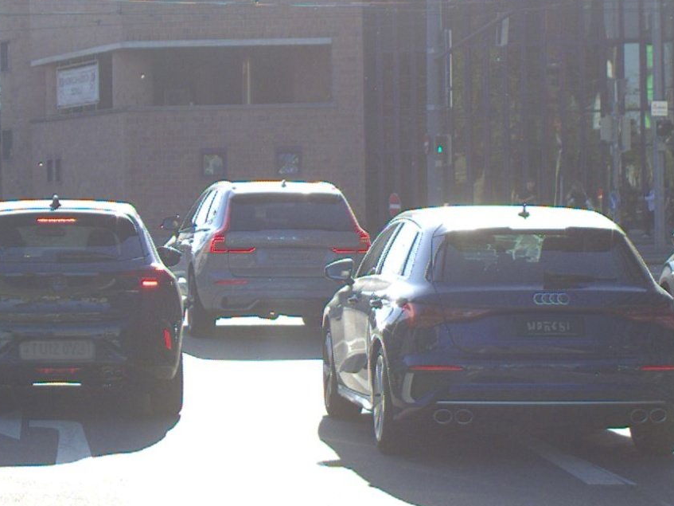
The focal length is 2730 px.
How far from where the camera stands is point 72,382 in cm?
1836

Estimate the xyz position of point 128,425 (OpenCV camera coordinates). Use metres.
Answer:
(-1.34, 1.11, 17.53)

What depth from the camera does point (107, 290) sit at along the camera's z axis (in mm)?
17880

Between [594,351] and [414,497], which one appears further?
[594,351]

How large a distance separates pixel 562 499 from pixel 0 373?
17.5 feet

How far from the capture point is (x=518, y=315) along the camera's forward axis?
15.0m

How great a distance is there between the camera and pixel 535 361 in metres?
15.0

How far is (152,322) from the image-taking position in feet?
59.1

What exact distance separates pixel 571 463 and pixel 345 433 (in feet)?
7.28

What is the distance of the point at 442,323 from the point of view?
15075 mm

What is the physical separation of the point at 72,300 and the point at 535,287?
154 inches

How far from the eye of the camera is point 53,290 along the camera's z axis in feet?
58.7

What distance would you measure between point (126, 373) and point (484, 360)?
152 inches

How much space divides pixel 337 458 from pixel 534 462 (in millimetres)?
1113

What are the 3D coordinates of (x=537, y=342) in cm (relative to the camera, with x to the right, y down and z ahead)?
(109, 48, 1492)

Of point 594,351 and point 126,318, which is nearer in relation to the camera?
point 594,351

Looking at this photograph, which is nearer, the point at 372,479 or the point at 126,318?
the point at 372,479

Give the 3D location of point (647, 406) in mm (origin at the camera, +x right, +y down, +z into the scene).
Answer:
(1690, 834, 14997)

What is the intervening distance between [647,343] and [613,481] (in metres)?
0.91

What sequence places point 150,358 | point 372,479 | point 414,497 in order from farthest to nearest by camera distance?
point 150,358, point 372,479, point 414,497

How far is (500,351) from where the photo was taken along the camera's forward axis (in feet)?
49.1

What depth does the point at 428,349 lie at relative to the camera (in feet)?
49.5

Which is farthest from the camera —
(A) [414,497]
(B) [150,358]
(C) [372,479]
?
(B) [150,358]
